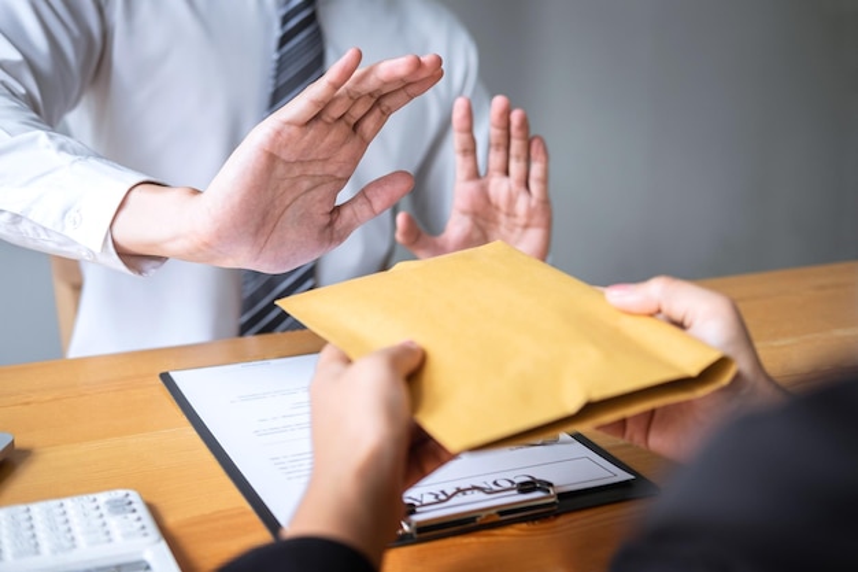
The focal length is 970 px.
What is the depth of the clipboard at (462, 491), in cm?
75.0
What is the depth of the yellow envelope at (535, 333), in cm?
57.8
